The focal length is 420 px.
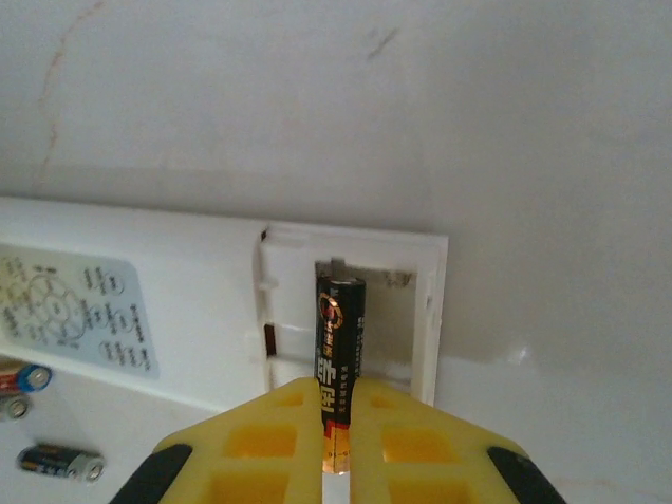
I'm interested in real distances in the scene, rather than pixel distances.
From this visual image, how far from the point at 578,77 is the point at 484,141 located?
18mm

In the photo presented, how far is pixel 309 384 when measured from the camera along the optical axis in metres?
0.09

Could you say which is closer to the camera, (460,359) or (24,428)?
(460,359)

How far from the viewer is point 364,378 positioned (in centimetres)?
8.9

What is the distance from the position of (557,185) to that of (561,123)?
11 mm

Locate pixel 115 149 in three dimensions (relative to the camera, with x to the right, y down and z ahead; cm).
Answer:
(-5.8, -2.7, 10.9)

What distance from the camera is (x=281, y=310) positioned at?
9.0cm

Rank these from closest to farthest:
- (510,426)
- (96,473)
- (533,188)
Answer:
(533,188), (510,426), (96,473)

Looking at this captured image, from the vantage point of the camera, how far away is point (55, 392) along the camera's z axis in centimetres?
16.1

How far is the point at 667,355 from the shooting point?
3.28 inches

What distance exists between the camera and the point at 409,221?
90mm

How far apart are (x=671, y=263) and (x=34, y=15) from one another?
0.499ft

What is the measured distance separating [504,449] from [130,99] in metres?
0.11

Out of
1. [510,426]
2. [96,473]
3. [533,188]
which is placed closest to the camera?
[533,188]

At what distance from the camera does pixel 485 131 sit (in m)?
0.08

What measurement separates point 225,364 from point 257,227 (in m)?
0.04

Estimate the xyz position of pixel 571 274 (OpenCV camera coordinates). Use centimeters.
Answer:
(4.7, 0.4, 8.4)

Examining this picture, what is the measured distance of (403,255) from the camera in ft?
0.27

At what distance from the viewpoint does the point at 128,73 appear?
0.326 ft

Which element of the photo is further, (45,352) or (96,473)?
(96,473)

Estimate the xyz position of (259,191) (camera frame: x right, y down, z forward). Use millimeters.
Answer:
(-18, -14, 100)

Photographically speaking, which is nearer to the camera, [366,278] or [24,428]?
[366,278]

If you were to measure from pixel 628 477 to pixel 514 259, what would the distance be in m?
0.06
